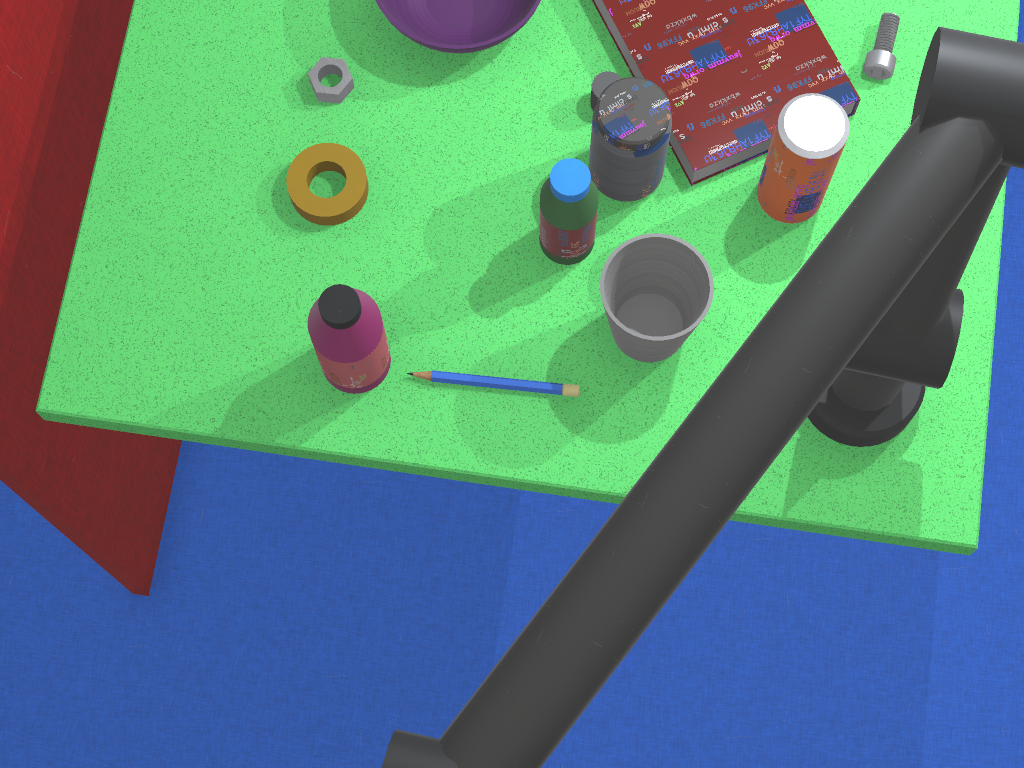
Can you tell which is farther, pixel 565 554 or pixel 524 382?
pixel 565 554

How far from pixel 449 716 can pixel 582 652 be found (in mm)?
1180

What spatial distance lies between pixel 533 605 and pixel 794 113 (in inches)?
38.89

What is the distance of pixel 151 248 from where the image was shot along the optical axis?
1.435m

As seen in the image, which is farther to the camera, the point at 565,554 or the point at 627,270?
the point at 565,554

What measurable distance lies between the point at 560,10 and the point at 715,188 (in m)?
0.204

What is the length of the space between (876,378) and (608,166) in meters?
0.270

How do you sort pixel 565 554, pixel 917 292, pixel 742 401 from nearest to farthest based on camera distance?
pixel 742 401, pixel 917 292, pixel 565 554

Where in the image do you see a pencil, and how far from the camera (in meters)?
[499,382], 1.391 meters

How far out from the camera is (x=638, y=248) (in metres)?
1.347

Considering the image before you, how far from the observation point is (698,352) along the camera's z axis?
4.612ft

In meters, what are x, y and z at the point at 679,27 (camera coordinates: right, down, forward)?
(0.137, -0.291, 1.457)

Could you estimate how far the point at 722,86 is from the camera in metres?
1.441

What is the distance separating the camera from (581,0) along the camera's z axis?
4.913 ft

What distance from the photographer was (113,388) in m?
1.401

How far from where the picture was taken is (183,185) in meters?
1.451

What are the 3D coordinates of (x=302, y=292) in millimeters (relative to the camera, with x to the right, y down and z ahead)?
(-167, -73, 1423)

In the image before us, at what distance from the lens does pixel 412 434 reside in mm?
1388
